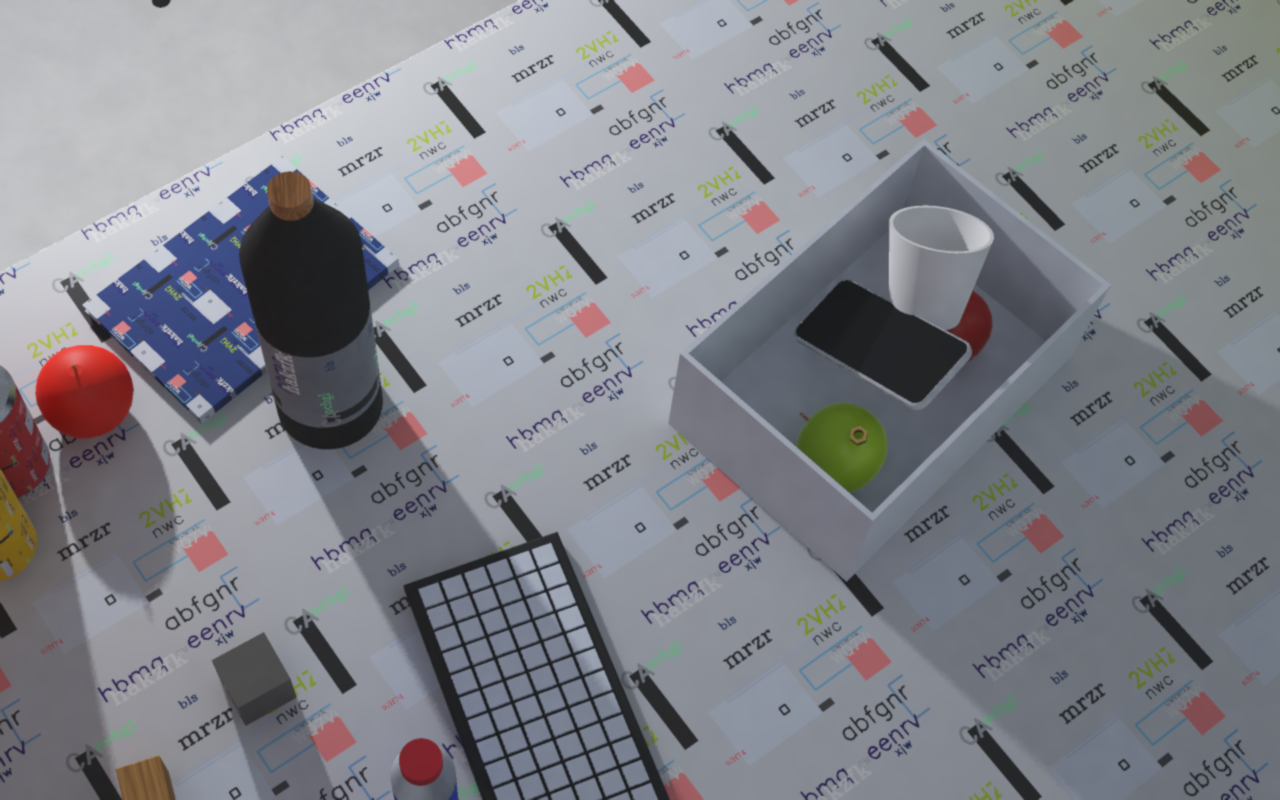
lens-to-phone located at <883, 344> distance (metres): 1.44
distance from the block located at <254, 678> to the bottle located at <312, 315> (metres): 0.28
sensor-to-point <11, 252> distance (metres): 2.49
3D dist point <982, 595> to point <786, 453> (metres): 0.22
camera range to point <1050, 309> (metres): 1.53
